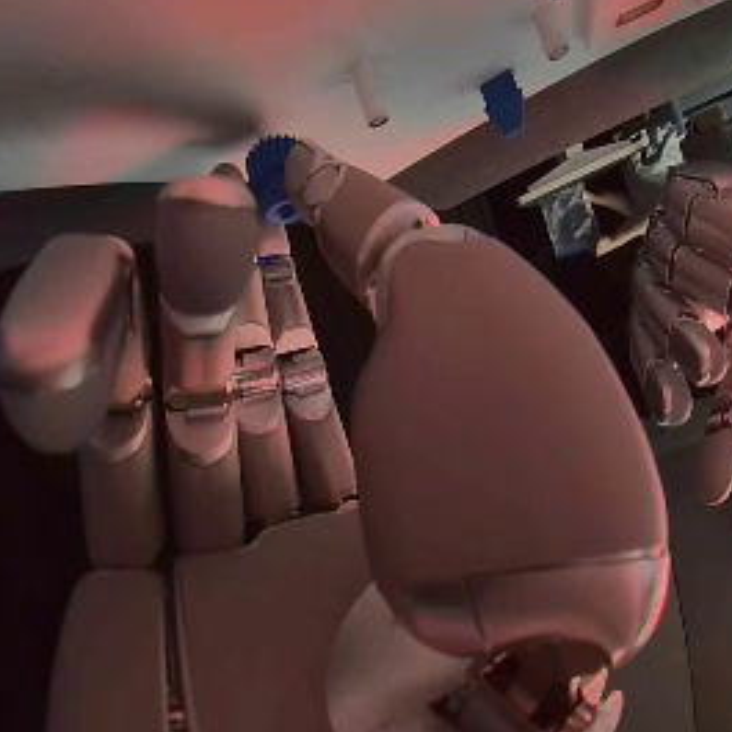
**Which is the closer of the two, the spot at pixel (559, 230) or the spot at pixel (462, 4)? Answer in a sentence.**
The spot at pixel (462, 4) is closer.

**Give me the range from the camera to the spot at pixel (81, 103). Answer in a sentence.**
The camera is 6.6 cm from the spot at pixel (81, 103).

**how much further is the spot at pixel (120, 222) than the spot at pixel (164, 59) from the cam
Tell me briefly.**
7.3 cm more distance.

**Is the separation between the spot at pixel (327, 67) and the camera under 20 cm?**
Yes

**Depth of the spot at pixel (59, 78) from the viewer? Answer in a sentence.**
It's about 5.5 cm away.

